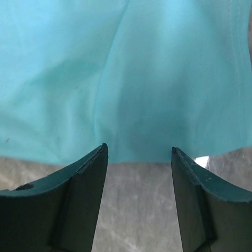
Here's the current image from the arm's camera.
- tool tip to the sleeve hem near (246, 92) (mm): 97
